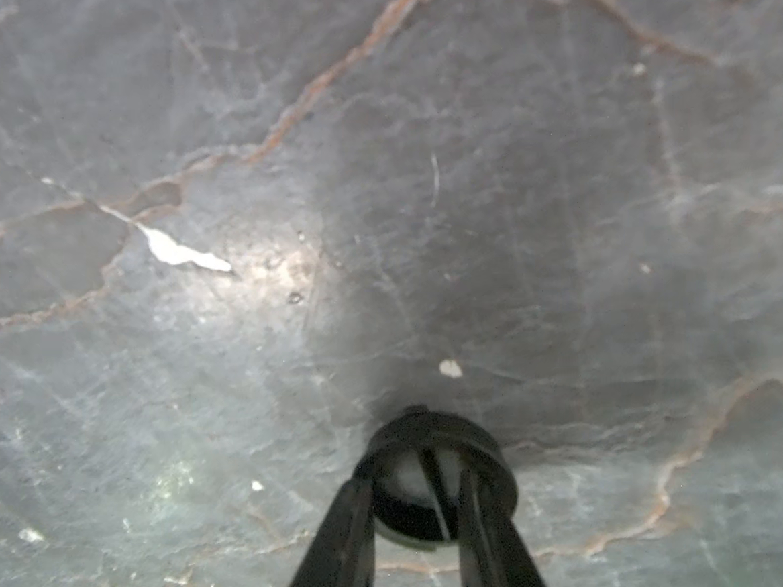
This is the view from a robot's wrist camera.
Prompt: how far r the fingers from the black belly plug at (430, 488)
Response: around 4 mm

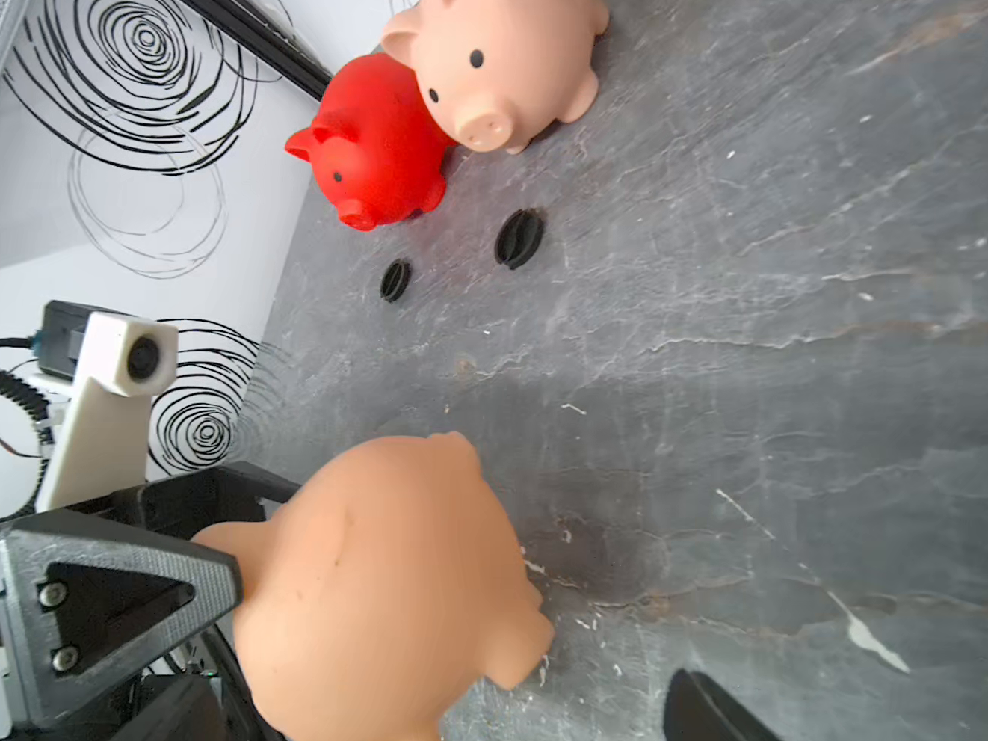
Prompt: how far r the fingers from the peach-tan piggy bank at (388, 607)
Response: around 65 mm

